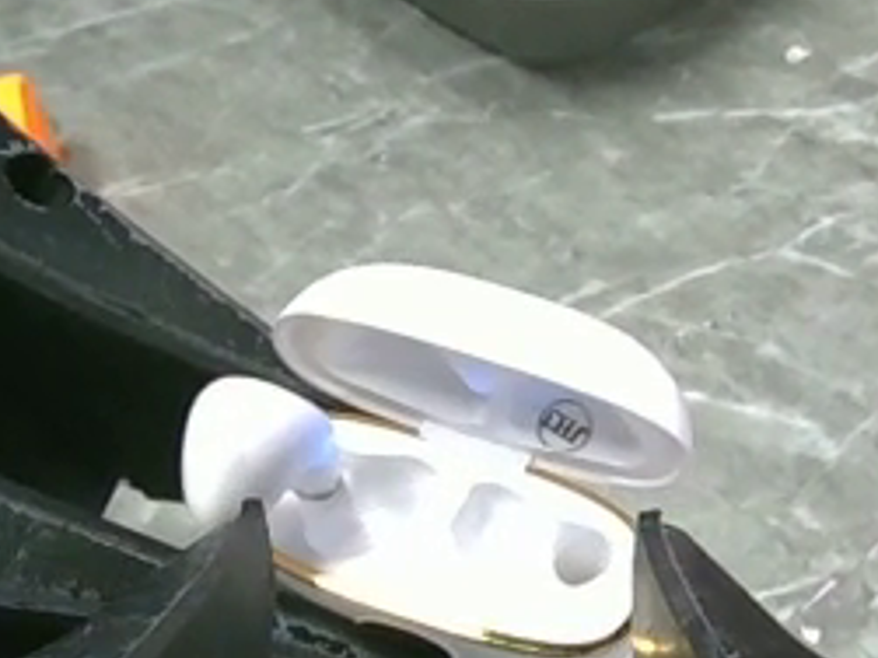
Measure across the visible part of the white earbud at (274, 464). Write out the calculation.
Actual span ≈ 2.0 cm
Edge pixels: (182, 438), (343, 484)
Apparent span = sqrt((343 - 182)^2 + (484 - 438)^2) = 167 px
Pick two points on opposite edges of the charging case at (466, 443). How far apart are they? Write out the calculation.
Actual span ≈ 4.2 cm
Edge pixels: (410, 630), (512, 292)
Apparent span = sqrt((512 - 410)^2 + (630 - 292)^2) = 353 px
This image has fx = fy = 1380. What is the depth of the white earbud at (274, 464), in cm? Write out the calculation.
Depth = focal length * actual span / apparent span = 1380 * 2.0 / 167 = 16.5 cm
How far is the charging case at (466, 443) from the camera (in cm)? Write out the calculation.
Depth = focal length * actual span / apparent span = 1380 * 4.2 / 353 = 16.4 cm
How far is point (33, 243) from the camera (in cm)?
17.7
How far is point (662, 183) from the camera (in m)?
0.561
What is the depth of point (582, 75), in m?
0.593
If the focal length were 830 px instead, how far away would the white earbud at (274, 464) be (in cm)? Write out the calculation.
Depth = focal length * actual span / apparent span = 830 * 2.0 / 167 = 9.9 cm
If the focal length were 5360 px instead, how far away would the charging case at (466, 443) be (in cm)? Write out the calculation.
Depth = focal length * actual span / apparent span = 5360 * 4.2 / 353 = 63.8 cm
